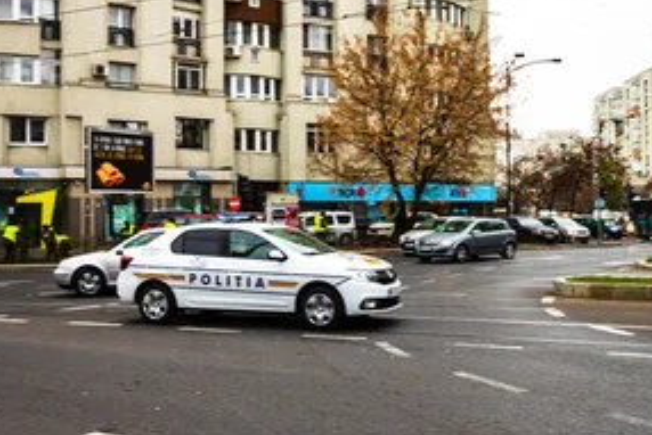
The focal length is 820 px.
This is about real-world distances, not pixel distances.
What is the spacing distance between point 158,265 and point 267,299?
1958mm

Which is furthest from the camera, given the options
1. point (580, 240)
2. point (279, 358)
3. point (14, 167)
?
point (580, 240)

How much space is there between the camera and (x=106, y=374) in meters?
8.62

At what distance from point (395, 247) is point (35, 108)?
1766 cm

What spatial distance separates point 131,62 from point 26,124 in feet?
19.4

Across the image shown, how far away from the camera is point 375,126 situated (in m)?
38.2

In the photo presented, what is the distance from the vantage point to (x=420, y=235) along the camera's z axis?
98.2ft

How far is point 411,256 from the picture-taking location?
1282 inches

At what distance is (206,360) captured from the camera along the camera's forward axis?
9354mm

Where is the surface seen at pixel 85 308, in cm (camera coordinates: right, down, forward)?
(-448, 170, 1537)

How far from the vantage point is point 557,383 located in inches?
311

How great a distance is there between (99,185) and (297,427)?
28203mm

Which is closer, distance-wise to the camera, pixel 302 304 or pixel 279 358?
pixel 279 358

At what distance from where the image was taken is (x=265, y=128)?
45293mm

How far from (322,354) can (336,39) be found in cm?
3881

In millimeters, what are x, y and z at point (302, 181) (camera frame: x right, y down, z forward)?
(-1326, -2051, 45690)

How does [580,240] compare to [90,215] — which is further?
[580,240]

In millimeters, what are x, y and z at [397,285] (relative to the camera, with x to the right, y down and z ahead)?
(1086, 1028, 12302)

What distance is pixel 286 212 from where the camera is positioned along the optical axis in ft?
129

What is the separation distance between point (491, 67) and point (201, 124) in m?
14.8

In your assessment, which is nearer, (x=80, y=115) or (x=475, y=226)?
(x=475, y=226)

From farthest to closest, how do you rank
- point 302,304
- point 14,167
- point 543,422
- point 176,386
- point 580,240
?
point 580,240 > point 14,167 > point 302,304 > point 176,386 > point 543,422

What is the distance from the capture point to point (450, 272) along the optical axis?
80.0ft
